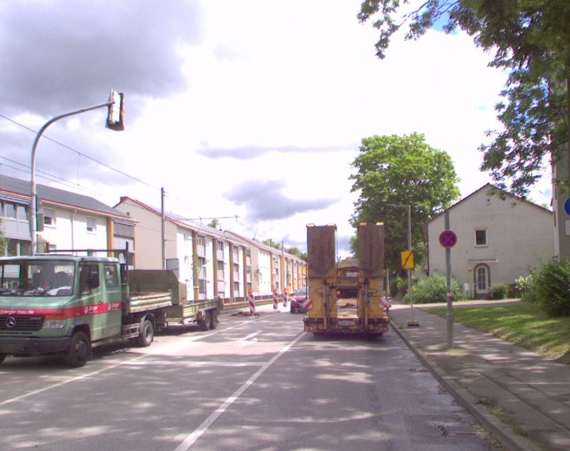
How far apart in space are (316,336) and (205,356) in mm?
5477

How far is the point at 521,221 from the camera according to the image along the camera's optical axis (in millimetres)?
38718

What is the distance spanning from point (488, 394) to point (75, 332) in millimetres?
7878

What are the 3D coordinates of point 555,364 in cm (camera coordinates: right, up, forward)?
(468, -238, 865)

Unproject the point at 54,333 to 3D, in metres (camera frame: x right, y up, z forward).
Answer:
(-4.50, -2.10, 9.70)

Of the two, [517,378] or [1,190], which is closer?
[517,378]

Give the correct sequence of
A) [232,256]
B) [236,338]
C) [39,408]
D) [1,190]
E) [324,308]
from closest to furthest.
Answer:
[39,408] < [324,308] < [236,338] < [1,190] < [232,256]

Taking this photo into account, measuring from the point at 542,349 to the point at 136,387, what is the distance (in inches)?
318

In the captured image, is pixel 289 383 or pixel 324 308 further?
pixel 324 308

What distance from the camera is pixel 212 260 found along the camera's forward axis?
65481 millimetres

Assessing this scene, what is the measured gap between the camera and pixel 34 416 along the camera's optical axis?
613 cm

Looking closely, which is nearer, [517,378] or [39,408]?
[39,408]

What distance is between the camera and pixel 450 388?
293 inches

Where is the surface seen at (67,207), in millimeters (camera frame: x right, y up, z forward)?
(-16825, 1286, 39597)

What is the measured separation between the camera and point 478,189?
39728 mm

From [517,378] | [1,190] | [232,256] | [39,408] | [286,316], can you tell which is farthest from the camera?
[232,256]

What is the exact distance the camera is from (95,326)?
36.3 ft

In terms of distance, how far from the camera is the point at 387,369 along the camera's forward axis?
31.6ft

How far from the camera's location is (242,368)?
9848 mm

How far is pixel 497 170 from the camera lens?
77.4ft

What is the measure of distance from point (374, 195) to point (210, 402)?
47.9 m

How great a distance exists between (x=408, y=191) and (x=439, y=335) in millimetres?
38882

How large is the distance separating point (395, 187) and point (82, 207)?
97.4 feet
